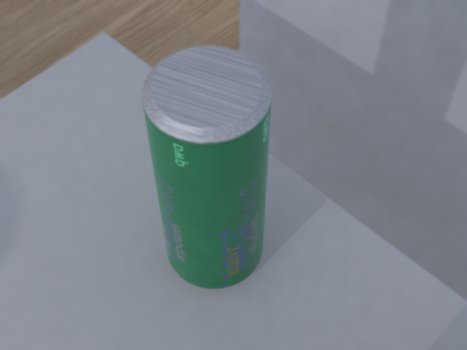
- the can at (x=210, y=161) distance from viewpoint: 28.2 centimeters
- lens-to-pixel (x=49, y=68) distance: 47.5 centimeters
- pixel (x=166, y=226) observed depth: 34.5 centimeters
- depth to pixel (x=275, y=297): 37.6 centimeters
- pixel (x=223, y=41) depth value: 172.1 centimeters
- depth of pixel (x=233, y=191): 30.3 centimeters
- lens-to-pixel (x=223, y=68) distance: 28.9 centimeters
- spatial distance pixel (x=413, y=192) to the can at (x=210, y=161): 36.8 centimeters
